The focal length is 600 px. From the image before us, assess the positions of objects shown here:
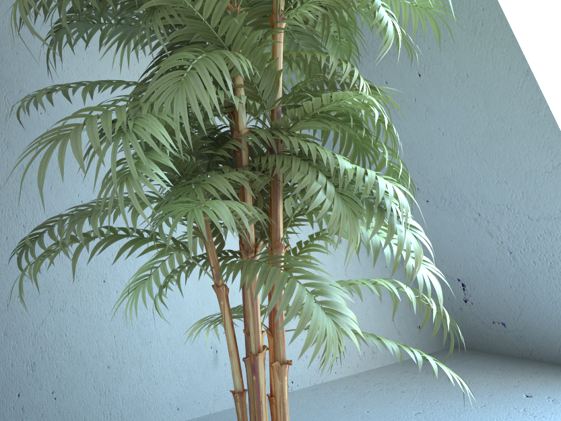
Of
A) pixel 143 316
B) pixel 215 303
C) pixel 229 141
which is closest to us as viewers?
pixel 229 141

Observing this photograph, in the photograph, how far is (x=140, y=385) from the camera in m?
2.23

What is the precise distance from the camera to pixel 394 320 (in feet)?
9.76

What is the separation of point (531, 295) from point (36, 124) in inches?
81.3

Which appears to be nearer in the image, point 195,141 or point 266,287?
point 266,287

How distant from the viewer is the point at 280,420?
127 cm

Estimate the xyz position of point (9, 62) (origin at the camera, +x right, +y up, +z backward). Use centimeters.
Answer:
(-91, 50, -202)

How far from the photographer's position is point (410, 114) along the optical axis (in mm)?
2279

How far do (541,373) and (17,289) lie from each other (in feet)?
7.04

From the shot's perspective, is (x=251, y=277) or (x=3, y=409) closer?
(x=251, y=277)

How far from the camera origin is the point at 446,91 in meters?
2.09

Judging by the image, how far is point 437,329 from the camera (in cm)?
141

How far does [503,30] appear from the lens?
1.79 metres

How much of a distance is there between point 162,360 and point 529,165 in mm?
1517

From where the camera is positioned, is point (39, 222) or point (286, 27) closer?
point (286, 27)

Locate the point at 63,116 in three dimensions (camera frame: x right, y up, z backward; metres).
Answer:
(-0.76, 0.33, -2.12)

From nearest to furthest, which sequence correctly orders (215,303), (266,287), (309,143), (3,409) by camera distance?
1. (266,287)
2. (309,143)
3. (3,409)
4. (215,303)

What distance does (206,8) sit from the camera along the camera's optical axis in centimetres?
112

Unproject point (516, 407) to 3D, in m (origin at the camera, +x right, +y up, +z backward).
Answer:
(0.87, -0.72, -2.20)

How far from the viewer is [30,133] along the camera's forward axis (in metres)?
2.05

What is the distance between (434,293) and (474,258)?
45cm

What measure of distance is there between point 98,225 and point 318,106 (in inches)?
48.8

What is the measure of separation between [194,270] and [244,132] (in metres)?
1.25
